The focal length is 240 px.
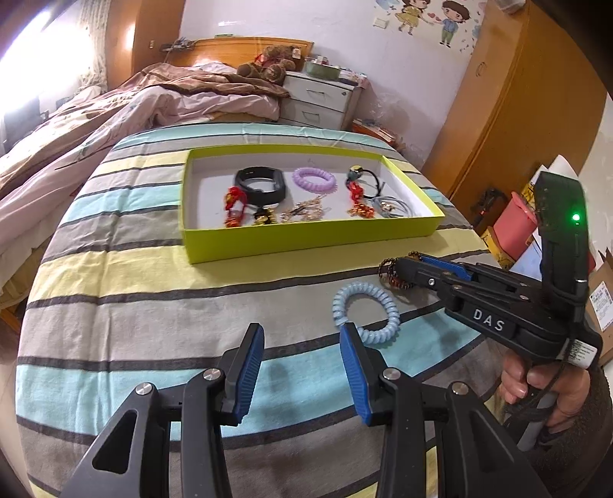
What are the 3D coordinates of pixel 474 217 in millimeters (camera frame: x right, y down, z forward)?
(781, -232, 856)

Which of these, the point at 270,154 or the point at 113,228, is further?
the point at 270,154

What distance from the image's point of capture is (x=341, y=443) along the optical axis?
0.357 feet

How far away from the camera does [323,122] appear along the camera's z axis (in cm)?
114.7

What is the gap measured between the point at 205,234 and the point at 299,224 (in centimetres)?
6.8

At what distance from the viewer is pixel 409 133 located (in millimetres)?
1356

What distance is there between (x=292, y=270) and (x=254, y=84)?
137.4 centimetres

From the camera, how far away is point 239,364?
83 mm

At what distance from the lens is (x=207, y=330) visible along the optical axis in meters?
0.139

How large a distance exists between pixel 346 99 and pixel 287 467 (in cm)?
137.6

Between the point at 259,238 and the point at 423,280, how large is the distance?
127mm

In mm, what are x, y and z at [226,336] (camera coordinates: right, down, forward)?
(-50, 44, 140)

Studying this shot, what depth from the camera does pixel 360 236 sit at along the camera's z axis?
21.3cm

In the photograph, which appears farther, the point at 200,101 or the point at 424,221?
the point at 200,101

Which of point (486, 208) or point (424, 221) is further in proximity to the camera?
point (486, 208)

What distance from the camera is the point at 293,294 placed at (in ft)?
0.567

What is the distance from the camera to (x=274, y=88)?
103.9 centimetres
